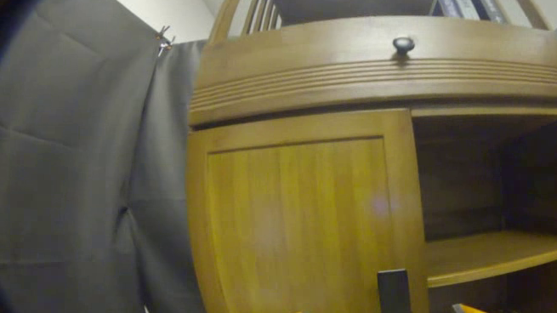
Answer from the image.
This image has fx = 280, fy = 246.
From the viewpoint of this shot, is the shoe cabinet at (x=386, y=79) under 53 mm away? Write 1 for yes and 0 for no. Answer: 0
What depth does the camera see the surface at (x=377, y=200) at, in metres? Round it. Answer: ~0.10 m
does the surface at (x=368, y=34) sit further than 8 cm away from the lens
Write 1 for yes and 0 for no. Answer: 1
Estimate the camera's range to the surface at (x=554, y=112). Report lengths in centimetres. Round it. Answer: ~8 cm
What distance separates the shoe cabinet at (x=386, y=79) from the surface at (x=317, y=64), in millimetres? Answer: ~31 mm
